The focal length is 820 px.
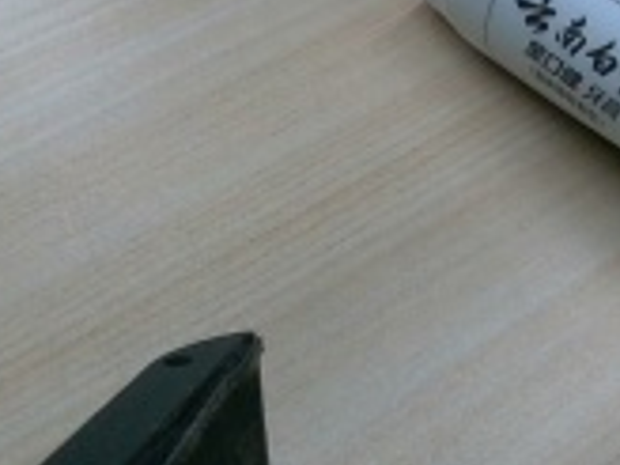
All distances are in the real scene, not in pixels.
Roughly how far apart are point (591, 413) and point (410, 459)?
3.0 centimetres

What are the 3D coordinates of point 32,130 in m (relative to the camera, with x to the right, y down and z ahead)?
(-0.051, -0.019, 0.177)

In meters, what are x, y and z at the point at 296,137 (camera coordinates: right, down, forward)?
(-0.002, -0.018, 0.166)

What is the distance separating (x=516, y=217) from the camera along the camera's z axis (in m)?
0.148

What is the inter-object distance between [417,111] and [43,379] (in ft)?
0.271

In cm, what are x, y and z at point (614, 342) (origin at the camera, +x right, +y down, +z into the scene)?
(5.1, 1.8, 13.0)

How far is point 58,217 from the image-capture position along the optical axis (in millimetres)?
163

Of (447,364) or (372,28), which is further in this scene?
(372,28)

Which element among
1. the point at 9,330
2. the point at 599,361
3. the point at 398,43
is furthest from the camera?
the point at 398,43

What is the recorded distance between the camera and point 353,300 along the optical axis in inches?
5.66

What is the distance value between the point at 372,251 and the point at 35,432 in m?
0.061

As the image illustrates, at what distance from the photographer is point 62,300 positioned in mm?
153

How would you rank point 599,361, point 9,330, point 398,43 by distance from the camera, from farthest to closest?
point 398,43, point 9,330, point 599,361

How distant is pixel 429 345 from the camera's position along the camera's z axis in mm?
136

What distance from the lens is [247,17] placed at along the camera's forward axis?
0.187 m

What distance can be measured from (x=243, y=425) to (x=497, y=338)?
5.7 cm

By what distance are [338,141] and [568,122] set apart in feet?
0.149

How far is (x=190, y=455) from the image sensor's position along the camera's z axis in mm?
79

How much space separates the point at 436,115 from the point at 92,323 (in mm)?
74

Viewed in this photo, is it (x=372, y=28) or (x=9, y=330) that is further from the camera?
(x=372, y=28)

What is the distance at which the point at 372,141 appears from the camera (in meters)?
0.163

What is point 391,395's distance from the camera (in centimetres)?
13.2

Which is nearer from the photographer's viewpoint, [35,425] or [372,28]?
[35,425]
